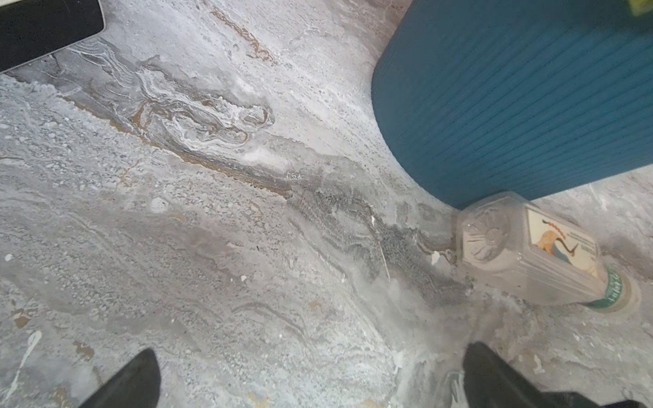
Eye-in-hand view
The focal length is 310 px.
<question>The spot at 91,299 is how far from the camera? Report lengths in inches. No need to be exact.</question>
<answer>7 in.</answer>
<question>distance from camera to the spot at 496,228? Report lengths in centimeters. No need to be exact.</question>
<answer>24 cm.</answer>
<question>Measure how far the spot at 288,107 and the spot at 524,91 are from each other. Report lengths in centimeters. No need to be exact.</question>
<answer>17 cm.</answer>
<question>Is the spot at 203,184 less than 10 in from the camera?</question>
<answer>Yes.</answer>
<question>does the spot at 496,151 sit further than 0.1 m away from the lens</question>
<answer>Yes.</answer>
